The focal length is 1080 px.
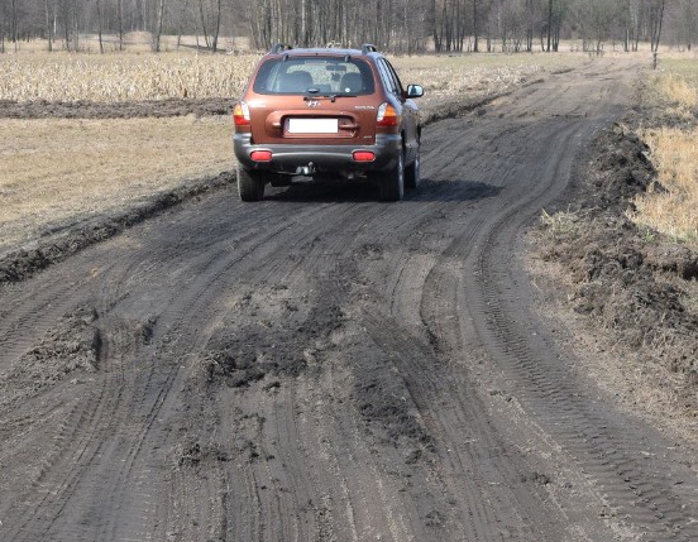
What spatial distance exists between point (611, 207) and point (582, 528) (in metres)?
9.15

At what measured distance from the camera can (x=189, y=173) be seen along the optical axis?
15333mm

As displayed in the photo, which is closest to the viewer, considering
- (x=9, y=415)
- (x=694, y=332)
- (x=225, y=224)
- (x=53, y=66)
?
(x=9, y=415)

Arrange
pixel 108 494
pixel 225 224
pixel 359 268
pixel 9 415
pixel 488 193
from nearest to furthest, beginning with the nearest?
pixel 108 494 → pixel 9 415 → pixel 359 268 → pixel 225 224 → pixel 488 193

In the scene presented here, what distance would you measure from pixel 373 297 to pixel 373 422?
8.34 feet

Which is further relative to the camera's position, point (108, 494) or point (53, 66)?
point (53, 66)

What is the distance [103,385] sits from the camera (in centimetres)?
615

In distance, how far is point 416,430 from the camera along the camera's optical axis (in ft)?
18.1

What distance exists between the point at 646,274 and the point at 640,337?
190cm

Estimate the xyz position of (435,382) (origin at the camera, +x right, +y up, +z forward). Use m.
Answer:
(0.50, -0.65, 6.28)

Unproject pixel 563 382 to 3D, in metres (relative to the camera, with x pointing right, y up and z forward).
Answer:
(1.26, -0.65, 6.32)

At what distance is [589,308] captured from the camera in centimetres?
789

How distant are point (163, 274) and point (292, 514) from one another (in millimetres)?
4536

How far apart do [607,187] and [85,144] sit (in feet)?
35.3

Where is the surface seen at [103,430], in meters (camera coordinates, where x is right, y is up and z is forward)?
(-1.25, -0.81, 5.50)

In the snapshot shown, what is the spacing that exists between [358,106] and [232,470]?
767 cm

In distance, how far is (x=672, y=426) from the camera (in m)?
5.65

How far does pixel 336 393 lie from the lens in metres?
6.06

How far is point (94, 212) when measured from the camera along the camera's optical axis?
11.7 meters

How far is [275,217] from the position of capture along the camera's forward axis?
37.8ft

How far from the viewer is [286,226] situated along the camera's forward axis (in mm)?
10988

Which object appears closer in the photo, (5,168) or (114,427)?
(114,427)

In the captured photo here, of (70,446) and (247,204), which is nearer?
(70,446)
